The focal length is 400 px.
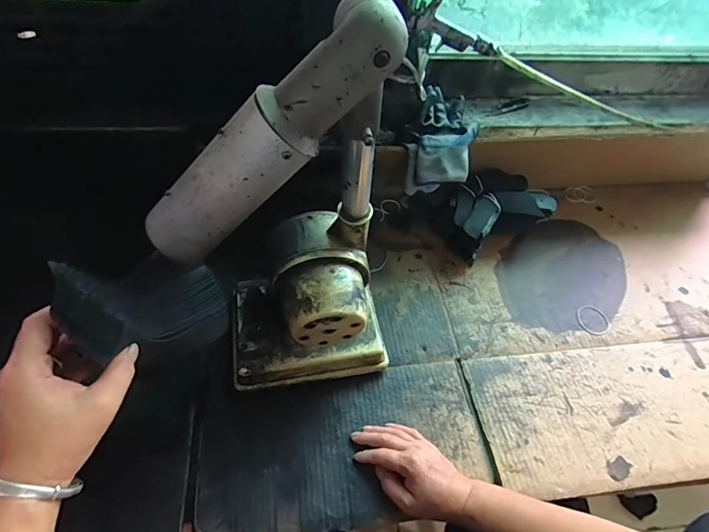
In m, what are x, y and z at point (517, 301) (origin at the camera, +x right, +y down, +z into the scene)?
(0.278, 0.061, 0.689)

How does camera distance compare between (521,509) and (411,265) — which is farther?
(411,265)

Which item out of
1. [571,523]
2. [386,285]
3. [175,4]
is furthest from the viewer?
[386,285]

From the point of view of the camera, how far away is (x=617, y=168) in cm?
78.9

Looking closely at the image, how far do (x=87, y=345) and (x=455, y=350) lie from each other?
1.632 ft

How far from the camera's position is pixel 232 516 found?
0.47 m

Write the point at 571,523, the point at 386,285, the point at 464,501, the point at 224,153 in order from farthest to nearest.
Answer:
1. the point at 386,285
2. the point at 464,501
3. the point at 571,523
4. the point at 224,153

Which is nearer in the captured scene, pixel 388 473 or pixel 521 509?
pixel 521 509

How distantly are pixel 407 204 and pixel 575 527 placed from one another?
55.6 cm

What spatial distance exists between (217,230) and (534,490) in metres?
0.50

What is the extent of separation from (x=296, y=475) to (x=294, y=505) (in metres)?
0.03

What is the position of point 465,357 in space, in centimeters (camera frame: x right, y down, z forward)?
(17.2, 14.2, 62.2)

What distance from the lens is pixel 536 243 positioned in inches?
29.85

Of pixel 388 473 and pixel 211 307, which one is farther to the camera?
pixel 388 473

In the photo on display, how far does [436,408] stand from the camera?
573 mm

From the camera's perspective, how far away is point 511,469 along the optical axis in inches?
20.68

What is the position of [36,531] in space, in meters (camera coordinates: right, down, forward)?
(-0.198, 0.165, 0.243)

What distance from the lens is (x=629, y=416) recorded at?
58.2 centimetres

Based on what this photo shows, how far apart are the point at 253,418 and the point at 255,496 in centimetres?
9.2

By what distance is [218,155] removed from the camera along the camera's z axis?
306mm

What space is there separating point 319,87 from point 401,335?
1.451 feet

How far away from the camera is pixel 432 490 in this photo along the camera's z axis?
1.514 feet

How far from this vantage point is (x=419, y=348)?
62.6 cm
